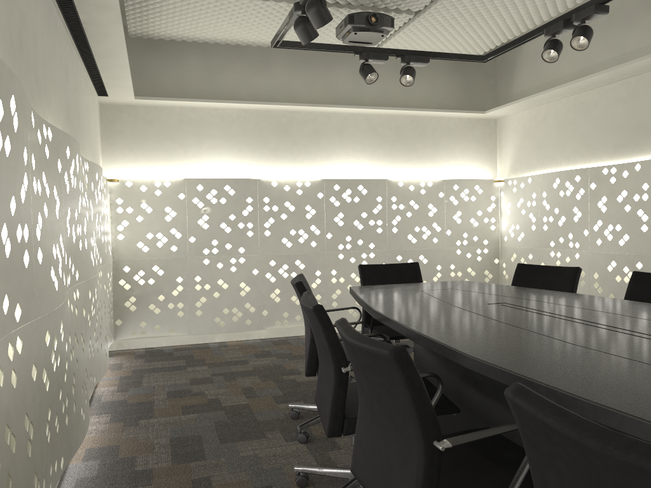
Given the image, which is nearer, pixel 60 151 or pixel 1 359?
pixel 1 359

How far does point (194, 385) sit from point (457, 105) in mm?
3639

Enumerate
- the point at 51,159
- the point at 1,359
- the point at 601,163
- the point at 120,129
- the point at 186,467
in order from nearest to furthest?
the point at 1,359 → the point at 51,159 → the point at 186,467 → the point at 601,163 → the point at 120,129

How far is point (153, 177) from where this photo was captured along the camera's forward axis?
4.71m

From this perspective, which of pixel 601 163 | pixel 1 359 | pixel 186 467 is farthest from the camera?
pixel 601 163

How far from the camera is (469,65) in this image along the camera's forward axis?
5.53 meters

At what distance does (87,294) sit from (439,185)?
11.4ft

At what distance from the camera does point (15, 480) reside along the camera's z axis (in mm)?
1365

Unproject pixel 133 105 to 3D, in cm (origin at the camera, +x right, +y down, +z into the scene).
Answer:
(-158, -114, 465)

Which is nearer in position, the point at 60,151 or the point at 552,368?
the point at 552,368

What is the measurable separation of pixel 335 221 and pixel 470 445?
3698 mm

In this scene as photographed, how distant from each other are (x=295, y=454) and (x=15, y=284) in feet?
4.85

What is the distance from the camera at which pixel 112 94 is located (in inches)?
167

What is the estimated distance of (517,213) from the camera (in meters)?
5.24

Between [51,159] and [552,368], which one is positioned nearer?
[552,368]

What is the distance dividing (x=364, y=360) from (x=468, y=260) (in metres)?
4.30

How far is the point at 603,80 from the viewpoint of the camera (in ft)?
13.5

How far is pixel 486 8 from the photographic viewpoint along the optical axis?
3942 millimetres

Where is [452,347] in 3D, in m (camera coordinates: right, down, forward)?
(0.37, 0.30, 1.63)

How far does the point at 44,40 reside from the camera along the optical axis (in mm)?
2272

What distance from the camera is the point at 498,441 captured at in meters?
1.61

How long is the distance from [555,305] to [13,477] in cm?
201

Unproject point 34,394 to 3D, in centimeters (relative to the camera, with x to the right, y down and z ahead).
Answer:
(-83, 43, 161)
